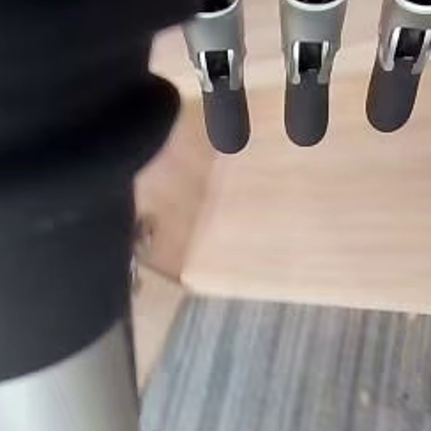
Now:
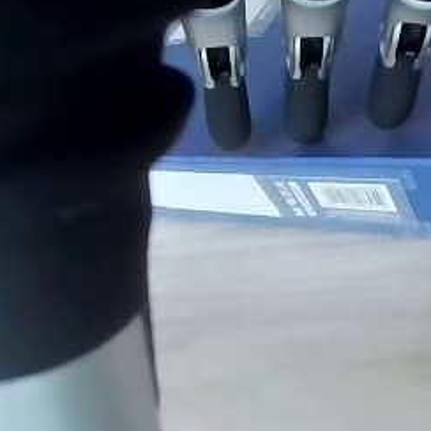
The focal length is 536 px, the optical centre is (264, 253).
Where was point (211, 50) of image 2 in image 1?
on the gripper
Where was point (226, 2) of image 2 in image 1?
on the gripper
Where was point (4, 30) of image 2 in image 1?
on the gripper
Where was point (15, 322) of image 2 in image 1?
on the gripper
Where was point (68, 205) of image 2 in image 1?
on the gripper
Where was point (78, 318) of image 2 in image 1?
on the gripper
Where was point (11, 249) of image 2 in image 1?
on the gripper
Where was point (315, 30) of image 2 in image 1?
on the gripper
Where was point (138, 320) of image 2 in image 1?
on the gripper
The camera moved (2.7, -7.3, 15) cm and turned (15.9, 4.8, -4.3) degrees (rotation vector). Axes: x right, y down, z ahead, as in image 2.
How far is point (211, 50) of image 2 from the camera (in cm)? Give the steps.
In image 1: it moves with the camera, so can't triangulate
Depth ≈ 13.6 cm
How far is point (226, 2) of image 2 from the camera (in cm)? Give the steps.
In image 1: it moves with the camera, so can't triangulate
Depth ≈ 12.1 cm
